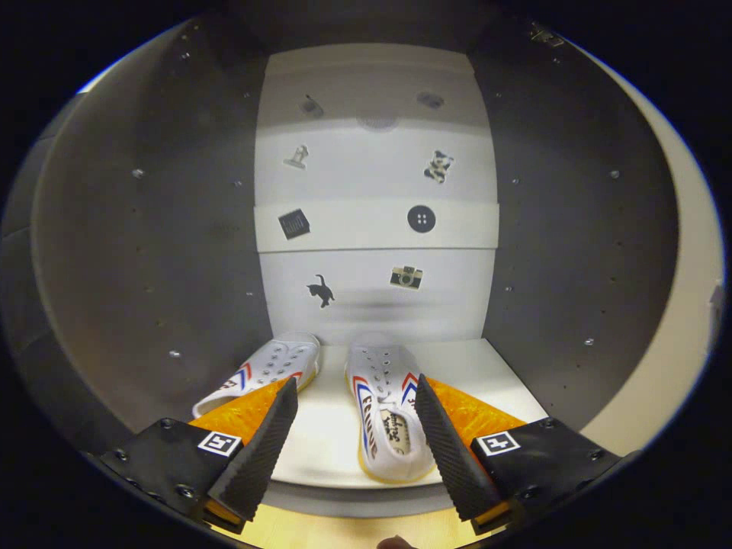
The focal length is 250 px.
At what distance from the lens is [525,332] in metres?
0.26

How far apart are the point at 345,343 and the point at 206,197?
30.3 cm

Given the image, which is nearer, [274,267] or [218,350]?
[218,350]

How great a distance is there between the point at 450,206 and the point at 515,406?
0.30 metres

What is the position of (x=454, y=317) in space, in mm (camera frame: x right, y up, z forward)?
(137, -75, 363)

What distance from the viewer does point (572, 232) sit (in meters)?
0.18

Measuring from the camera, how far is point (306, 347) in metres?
0.30

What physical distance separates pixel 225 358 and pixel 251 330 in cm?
7.5

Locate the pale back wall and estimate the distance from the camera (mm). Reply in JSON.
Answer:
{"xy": [375, 305], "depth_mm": 358}

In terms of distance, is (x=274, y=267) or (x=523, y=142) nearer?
(x=523, y=142)

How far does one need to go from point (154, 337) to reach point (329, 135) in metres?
0.34

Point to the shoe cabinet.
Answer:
[97, 252]

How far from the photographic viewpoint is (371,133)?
29.6cm

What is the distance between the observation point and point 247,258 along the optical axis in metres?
0.30

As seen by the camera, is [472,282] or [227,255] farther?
[472,282]

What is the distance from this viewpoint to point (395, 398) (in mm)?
197

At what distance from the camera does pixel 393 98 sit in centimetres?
27.8

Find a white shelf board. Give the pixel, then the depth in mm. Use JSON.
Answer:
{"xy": [375, 226], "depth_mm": 329}

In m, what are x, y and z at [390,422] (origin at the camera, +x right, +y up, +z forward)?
(0.020, -0.135, 0.166)

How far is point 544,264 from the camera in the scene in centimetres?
22.6
